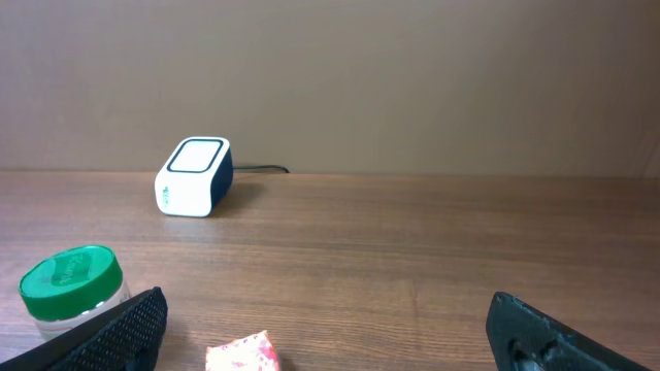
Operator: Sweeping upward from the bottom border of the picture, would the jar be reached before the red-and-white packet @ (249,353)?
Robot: no
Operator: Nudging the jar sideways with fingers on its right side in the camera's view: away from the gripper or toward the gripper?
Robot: away from the gripper
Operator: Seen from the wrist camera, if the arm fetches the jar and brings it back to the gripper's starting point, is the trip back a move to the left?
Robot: no
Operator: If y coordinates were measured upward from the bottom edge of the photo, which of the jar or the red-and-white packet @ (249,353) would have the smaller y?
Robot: the red-and-white packet
